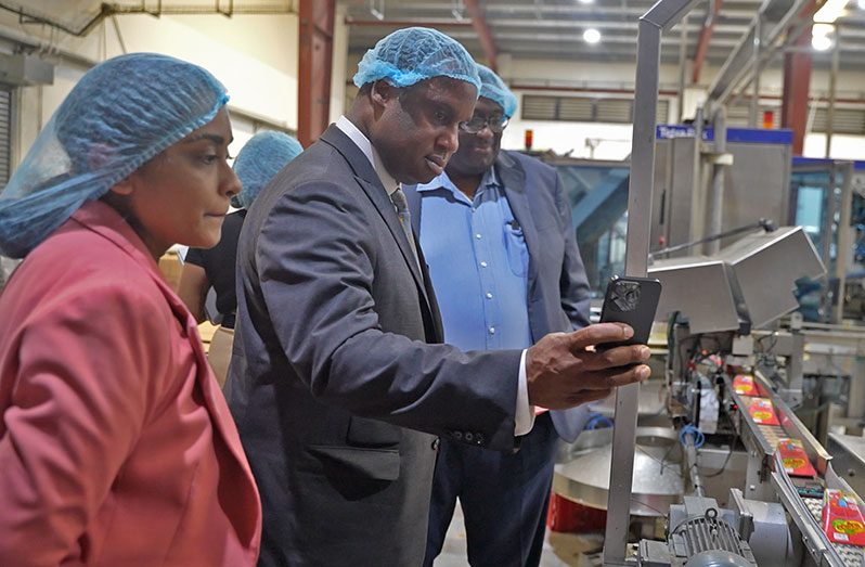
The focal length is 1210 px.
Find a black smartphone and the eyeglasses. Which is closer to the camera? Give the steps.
Black smartphone: pixel (631, 306), depth ≈ 163.0 cm
Eyeglasses: pixel (483, 124), depth ≈ 255.5 cm
Compare the depths: 163.0 < 255.5
Closer: black smartphone
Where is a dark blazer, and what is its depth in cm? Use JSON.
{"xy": [545, 256], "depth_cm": 254.0}
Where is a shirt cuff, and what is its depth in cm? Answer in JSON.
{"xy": [523, 402], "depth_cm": 164.9}
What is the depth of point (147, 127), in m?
1.586
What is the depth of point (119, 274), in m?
1.496
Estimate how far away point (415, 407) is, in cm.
165.6
